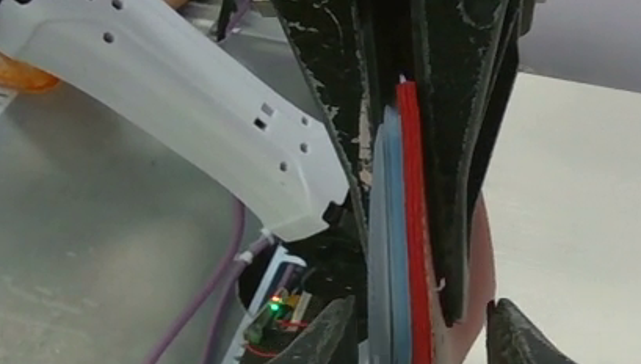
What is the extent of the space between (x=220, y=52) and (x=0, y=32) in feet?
0.337

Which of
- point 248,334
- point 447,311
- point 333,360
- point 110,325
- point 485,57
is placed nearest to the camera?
point 333,360

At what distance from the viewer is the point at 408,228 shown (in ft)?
0.431

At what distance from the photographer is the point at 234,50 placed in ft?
2.416

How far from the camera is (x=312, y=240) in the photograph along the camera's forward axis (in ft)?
1.382

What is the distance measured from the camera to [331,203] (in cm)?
41.0

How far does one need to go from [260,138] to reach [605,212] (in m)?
0.316

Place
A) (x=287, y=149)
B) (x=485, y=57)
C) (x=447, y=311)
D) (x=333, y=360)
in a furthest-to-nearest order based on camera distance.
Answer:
(x=287, y=149)
(x=447, y=311)
(x=485, y=57)
(x=333, y=360)

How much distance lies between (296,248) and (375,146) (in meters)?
0.301

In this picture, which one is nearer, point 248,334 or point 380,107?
point 380,107

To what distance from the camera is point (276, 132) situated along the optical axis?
15.61 inches

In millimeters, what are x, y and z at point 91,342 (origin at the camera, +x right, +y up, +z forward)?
(-178, -129, 564)

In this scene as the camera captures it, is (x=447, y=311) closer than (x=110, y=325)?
Yes

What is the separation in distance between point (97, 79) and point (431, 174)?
0.858 feet

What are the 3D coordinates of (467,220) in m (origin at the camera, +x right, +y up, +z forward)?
(0.035, -0.009, 0.156)

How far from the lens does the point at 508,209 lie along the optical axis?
56.3 centimetres

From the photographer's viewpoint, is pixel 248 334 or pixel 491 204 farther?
pixel 491 204

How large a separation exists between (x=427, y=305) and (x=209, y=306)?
0.451m

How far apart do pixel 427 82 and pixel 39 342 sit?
523mm

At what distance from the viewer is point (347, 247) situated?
0.418 m

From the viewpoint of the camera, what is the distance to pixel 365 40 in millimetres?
134

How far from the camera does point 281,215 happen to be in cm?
41.3

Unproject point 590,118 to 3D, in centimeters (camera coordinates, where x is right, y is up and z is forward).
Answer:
(25.0, 6.0, 60.3)
